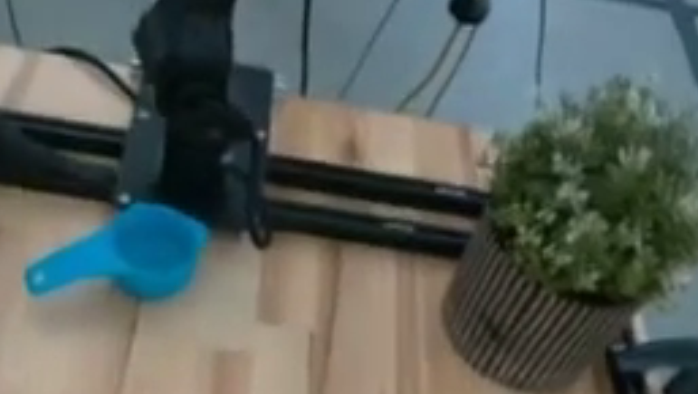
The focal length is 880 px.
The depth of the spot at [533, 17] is 117 inches.
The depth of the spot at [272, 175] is 31 inches.
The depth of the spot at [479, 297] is 27 inches.
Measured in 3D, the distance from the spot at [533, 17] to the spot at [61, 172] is 97 inches.
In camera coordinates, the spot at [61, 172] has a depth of 29 inches.
